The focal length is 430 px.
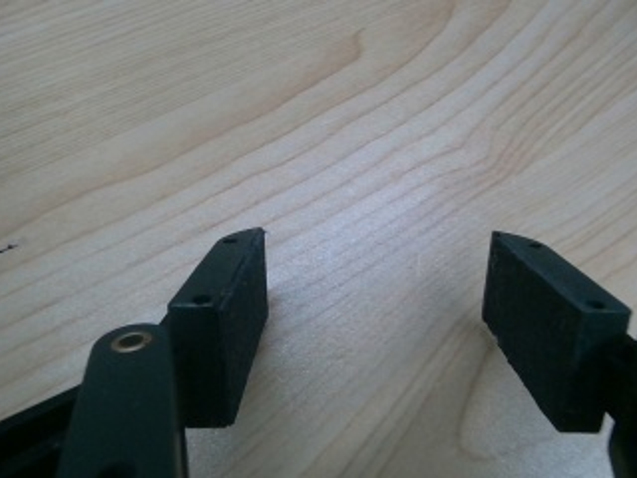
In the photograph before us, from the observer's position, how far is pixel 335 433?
0.311ft

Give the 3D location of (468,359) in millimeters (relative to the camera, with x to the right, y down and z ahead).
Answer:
(37, 29, 104)

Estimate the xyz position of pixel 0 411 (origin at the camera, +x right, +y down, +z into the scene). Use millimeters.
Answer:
(-69, 38, 96)

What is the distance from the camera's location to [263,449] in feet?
0.306

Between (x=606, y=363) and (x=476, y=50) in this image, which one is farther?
(x=476, y=50)

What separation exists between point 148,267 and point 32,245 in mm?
32

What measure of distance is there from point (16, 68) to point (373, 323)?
0.489 ft

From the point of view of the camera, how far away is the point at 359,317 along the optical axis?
10.8 cm

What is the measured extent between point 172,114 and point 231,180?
1.36 inches

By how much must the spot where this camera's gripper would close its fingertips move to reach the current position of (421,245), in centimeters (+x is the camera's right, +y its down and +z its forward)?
(1.5, -0.6, 0.6)

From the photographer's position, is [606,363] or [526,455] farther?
[526,455]

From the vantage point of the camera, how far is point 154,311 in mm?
108

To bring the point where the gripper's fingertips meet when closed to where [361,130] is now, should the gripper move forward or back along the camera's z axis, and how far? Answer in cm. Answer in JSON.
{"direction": "forward", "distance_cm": 2.8}

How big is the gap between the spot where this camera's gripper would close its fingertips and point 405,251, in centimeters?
1.2

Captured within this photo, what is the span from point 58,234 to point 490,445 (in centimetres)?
12.1

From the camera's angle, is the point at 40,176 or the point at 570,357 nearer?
the point at 570,357

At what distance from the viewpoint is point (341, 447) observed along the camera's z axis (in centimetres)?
9.3

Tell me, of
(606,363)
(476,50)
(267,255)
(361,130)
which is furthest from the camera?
(476,50)

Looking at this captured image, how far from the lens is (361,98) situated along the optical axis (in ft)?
0.488

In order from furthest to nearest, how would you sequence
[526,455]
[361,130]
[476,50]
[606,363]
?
[476,50] > [361,130] > [526,455] > [606,363]

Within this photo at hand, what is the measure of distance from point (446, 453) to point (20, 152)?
145mm

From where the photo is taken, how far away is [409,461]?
0.303 feet

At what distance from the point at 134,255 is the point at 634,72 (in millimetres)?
189

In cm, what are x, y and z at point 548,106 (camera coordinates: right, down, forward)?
(8.1, -4.7, 14.9)

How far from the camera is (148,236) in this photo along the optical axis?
0.119 meters

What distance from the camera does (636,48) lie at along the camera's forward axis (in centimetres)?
16.9

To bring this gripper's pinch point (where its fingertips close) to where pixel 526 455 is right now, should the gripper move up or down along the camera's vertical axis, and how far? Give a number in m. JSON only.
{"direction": "down", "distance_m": 0.040}
